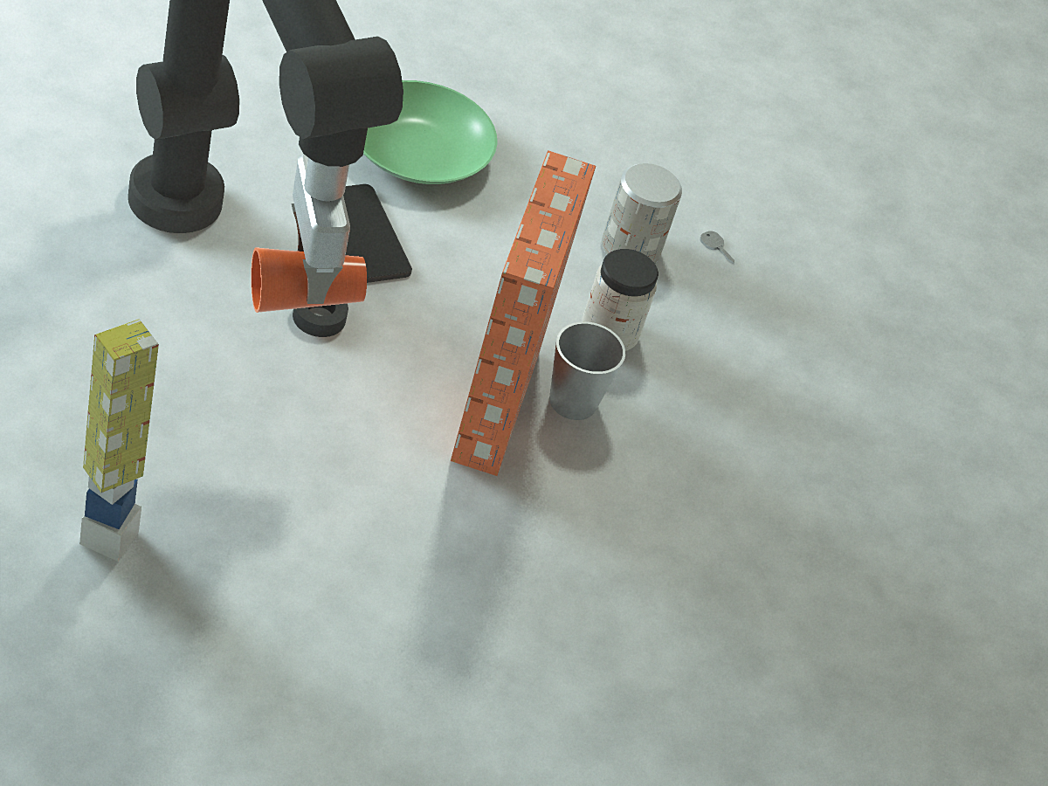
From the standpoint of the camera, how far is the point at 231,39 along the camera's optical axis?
2.758m

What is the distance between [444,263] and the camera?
2565mm

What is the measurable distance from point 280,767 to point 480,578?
1.035ft

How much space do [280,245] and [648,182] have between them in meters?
0.435

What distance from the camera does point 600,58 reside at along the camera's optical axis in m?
2.883

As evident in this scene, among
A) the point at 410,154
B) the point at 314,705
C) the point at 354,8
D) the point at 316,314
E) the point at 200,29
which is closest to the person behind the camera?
the point at 314,705

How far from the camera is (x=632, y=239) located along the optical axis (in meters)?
2.586

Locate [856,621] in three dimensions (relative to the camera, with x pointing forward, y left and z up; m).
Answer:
(2.325, -0.353, -0.242)

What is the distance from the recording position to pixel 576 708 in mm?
2176

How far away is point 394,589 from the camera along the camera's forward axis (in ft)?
7.313

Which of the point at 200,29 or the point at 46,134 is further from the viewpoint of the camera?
the point at 46,134

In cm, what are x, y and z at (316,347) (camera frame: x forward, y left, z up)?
(243.3, 23.0, 5.1)

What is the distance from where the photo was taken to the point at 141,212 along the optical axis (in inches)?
98.29

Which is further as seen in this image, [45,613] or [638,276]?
[638,276]

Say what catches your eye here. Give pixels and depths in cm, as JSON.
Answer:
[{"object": "key", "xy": [714, 243], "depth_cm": 267.9}, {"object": "cup", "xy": [583, 368], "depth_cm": 245.5}]

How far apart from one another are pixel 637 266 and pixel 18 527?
0.746m

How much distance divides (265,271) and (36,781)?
1.774 ft

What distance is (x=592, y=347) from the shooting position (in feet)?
7.990
